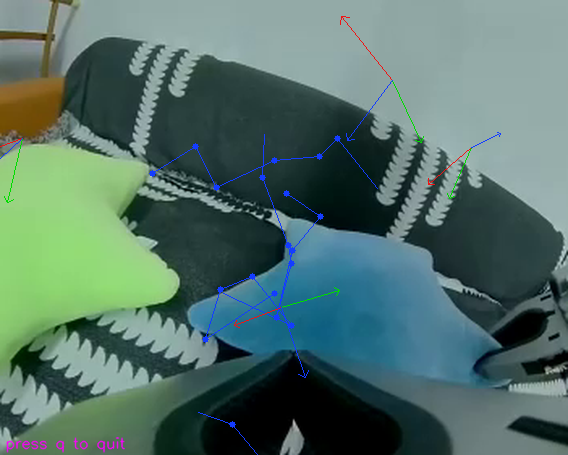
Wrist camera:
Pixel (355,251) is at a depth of 25 cm.
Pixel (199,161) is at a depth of 53 cm.
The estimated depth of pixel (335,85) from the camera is 50 cm.
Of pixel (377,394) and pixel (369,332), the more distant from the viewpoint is pixel (369,332).
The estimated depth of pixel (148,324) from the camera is 24 cm.
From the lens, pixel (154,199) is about 43 cm away.
